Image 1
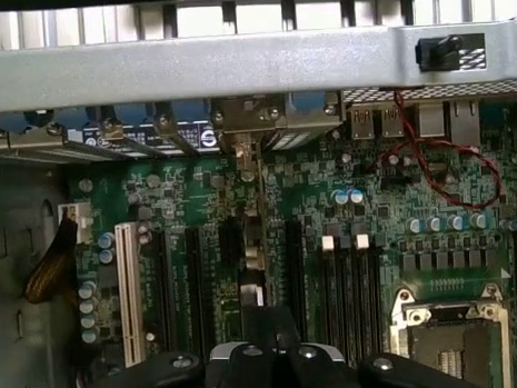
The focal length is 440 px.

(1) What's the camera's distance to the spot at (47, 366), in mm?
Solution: 236
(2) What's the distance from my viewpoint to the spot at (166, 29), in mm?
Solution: 288
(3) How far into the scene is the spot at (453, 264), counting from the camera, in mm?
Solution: 278
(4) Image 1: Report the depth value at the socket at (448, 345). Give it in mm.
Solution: 279
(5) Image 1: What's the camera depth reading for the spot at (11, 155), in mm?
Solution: 172
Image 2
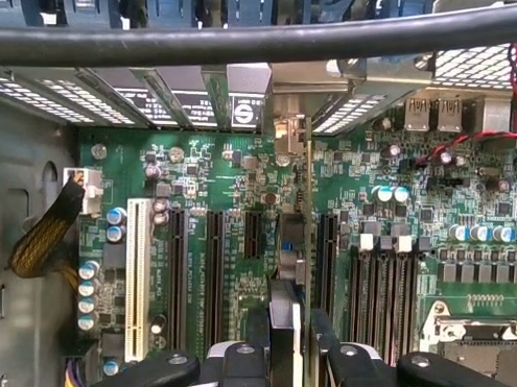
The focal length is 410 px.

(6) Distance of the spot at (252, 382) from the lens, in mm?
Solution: 92
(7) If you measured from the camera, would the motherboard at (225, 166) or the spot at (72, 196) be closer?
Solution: spot at (72, 196)
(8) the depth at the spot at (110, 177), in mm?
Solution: 225
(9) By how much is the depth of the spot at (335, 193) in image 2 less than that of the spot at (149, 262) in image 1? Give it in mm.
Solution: 37
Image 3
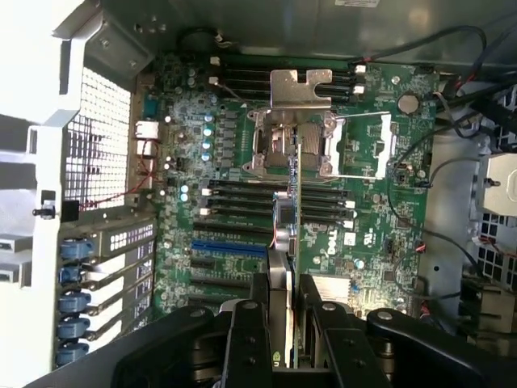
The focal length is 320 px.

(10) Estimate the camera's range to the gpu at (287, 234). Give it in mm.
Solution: 154
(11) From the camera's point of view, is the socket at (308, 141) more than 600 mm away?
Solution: no
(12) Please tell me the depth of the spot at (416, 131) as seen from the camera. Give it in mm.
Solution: 323
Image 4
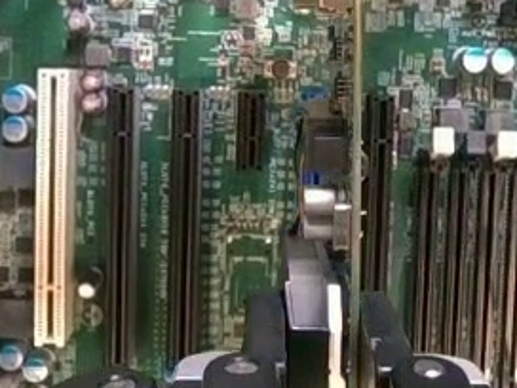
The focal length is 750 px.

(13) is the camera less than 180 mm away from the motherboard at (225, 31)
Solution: no
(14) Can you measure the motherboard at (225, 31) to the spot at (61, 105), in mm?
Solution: 57
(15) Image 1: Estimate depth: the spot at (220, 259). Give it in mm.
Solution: 270
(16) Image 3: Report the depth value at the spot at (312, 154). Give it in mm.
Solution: 332
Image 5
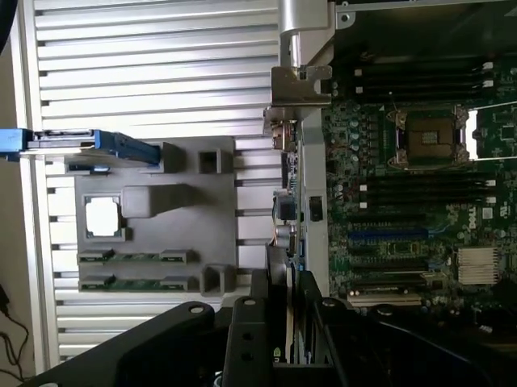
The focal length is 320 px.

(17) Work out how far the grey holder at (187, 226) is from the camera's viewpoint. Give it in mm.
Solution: 422
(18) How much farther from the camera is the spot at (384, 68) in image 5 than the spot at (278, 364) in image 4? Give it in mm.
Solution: 259
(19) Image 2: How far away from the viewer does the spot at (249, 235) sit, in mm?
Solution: 222
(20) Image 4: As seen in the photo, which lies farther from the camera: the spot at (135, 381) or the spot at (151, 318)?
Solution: spot at (151, 318)
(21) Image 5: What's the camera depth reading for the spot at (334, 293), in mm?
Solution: 401
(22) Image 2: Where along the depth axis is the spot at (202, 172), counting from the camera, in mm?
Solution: 228
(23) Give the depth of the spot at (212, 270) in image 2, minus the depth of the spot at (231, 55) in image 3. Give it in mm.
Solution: -114
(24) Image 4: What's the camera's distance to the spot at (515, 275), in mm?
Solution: 250
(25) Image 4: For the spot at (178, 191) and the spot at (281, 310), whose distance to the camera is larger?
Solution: spot at (178, 191)
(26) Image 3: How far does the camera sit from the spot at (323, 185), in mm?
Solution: 334
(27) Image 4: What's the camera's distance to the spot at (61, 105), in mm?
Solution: 227
